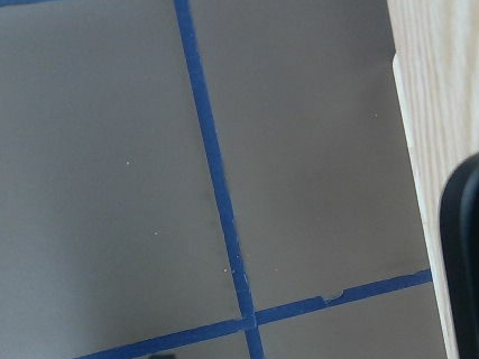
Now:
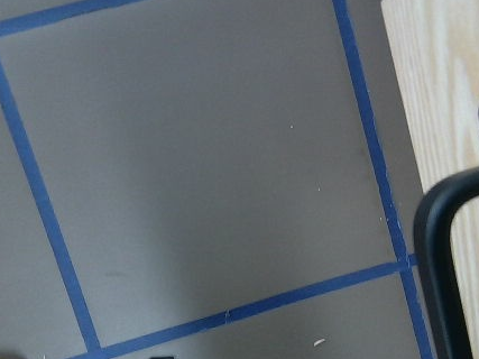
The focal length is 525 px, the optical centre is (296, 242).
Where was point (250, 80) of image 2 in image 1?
[83, 109]
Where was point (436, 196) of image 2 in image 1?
moved
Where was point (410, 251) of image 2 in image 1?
[258, 308]
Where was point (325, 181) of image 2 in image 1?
[164, 225]
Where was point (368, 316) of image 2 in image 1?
out of view
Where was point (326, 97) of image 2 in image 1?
[169, 134]
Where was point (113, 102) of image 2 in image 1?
out of view
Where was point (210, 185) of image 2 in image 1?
[28, 223]
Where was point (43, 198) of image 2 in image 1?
out of view
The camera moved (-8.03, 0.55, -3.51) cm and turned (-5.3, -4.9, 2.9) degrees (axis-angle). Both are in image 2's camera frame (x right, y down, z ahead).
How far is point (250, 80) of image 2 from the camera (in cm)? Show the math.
In image 1: (83, 109)
Lens distortion: small
Without the rotation = (83, 109) rotated by (5.3, 4.9, -2.9) degrees = (121, 71)
Disparity in x = 121 - 250 = -129 px
Pixels from centre = 121 - 296 = -175 px
Depth = (focal length * move right - pixels from centre * move ahead) / disparity = (525 * (-8.03) - (-175) * (-3.51)) / (-129) = (-4215.75 - 614.25) / (-129) = -4830 / (-129) = 37.4 cm
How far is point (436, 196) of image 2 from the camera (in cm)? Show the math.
In image 1: it moved, so can't triangulate
Depth by eye ~ 14.4 cm
